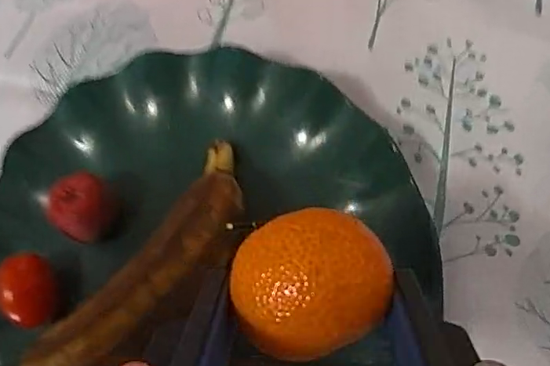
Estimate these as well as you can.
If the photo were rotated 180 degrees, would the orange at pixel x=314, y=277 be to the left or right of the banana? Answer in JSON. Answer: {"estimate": "left"}
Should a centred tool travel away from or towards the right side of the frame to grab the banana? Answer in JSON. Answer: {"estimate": "away from"}
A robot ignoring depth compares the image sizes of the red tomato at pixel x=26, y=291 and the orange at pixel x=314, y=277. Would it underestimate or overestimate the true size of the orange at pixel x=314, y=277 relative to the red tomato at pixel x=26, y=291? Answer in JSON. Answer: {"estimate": "overestimate"}
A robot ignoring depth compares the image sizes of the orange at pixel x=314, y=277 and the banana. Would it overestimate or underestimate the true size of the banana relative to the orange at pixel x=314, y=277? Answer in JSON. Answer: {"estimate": "underestimate"}
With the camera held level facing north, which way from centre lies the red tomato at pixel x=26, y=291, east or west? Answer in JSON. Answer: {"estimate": "west"}
